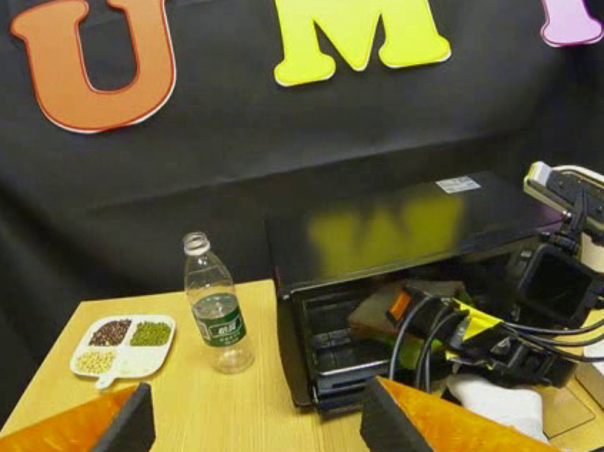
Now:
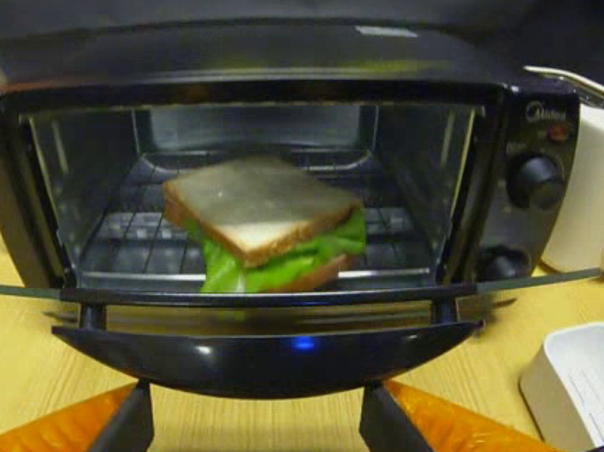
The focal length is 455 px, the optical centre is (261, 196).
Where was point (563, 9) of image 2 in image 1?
[559, 95]
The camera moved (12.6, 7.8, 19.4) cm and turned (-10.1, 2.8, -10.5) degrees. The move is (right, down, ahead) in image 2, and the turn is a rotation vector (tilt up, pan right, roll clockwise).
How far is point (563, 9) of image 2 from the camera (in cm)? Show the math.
In image 1: (559, 95)
Lens distortion: too large to triangulate
Estimated depth: about 51.9 cm
